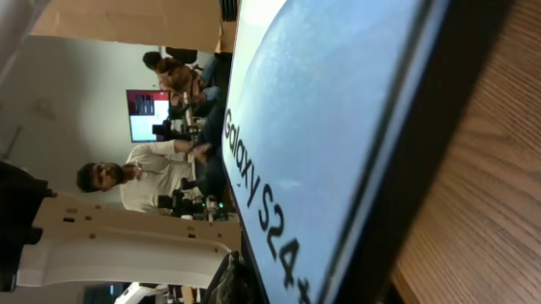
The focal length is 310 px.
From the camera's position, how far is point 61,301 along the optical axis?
9.976 feet

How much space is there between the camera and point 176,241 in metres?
0.28

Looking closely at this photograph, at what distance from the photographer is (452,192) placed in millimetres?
281

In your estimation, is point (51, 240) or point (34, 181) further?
point (34, 181)

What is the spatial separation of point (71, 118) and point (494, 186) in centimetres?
373.5

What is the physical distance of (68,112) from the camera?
316.2 cm

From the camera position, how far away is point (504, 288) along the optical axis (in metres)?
0.24

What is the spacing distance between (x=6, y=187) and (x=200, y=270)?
0.574 feet

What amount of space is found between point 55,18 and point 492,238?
819 mm

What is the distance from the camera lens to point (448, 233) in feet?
0.93

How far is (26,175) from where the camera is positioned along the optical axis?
0.838 ft

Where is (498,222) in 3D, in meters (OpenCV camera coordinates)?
(0.175, 0.054, 0.243)

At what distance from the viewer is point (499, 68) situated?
24.3 centimetres

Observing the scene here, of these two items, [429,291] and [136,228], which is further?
[429,291]

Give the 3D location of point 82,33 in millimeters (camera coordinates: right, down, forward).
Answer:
(-408, -258, 658)

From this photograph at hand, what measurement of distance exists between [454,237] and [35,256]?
13.60 inches

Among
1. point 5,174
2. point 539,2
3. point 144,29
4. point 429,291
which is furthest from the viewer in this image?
point 144,29

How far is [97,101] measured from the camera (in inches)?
123.99

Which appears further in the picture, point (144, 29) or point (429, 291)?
point (144, 29)

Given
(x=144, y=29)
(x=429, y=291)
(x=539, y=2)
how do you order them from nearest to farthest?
(x=539, y=2)
(x=429, y=291)
(x=144, y=29)

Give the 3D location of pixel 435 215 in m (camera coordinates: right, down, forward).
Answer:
(0.155, 0.060, 0.298)

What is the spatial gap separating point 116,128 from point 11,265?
3.38 meters

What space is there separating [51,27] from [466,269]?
822 mm
